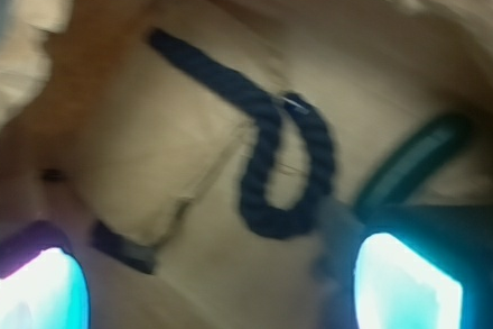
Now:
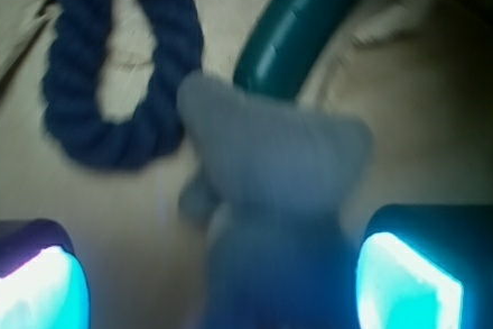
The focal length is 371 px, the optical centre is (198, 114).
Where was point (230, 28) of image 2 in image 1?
[358, 161]
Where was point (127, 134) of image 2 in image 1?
[283, 218]
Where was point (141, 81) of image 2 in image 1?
[295, 185]
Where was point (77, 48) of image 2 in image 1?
[262, 166]
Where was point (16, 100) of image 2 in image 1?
[218, 183]
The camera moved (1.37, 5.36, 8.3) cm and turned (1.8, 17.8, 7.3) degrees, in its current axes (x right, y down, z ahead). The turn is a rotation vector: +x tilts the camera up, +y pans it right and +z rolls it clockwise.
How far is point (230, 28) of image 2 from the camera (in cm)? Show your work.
Same point in image 1: (358, 161)
Lens distortion: small
Without the rotation = (358, 161) rotated by (-1.8, -17.8, -7.3) degrees = (239, 157)
Disparity in y = 157 - 28 = 129 px
Pixels from centre = 157 - 114 = 43 px
Depth = (focal length · move down - pixels from centre · move ahead) / disparity = (371 · 5.36 - 43 · 8.3) / 129 = (1988.56 - 356.9) / 129 = 1631.66 / 129 = 12.6 cm
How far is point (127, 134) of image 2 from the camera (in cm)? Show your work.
Same point in image 1: (283, 218)
Lens distortion: small
Without the rotation = (283, 218) rotated by (-1.8, -17.8, -7.3) degrees = (180, 224)
Disparity in y = 224 - 134 = 90 px
Pixels from centre = 224 - 114 = 110 px
Depth = (focal length · move down - pixels from centre · move ahead) / disparity = (371 · 5.36 - 110 · 8.3) / 90 = (1988.56 - 913) / 90 = 1075.56 / 90 = 12.0 cm
